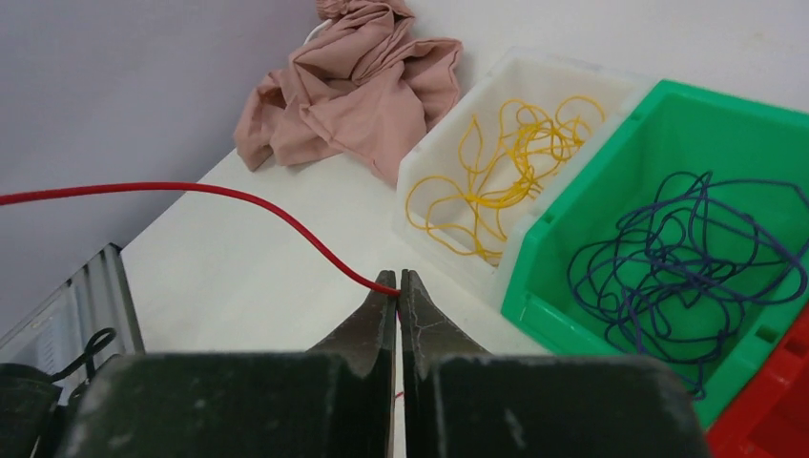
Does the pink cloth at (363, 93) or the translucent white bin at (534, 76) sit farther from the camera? The pink cloth, I'd say.
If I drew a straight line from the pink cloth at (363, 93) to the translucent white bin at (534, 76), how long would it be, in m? It's about 0.205 m.
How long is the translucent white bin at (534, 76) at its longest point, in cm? That's around 18.4 cm.
